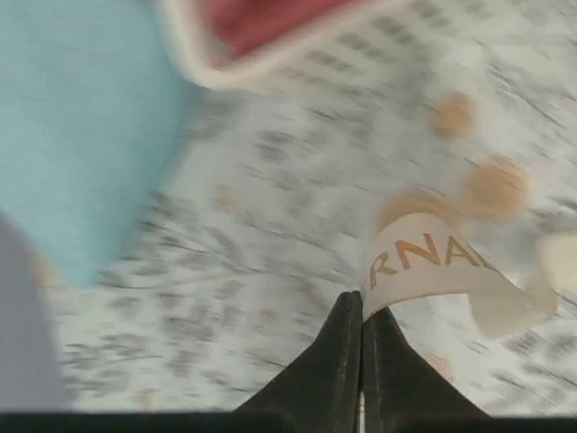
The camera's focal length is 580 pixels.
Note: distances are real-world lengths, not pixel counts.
Say how far pixel <343, 368> is from pixel <433, 348>. Answer: 18.6 centimetres
How far back from the lens is pixel <299, 382>? Answer: 8.9 centimetres
Checking: how far is pixel <150, 123> from pixel <281, 123>? Answer: 6.7 centimetres
Range to pixel <150, 123>? Answer: 31.1 centimetres
What is the distance between pixel <419, 72> and pixel <299, 382>, measured point to point? Answer: 20.9 centimetres
Compared with pixel <281, 123>, is pixel <343, 368> closer to the camera? Write 1 for yes and 0 for no. Answer: 1
Depth of pixel <433, 348> from the viewer? Answer: 26.6 centimetres
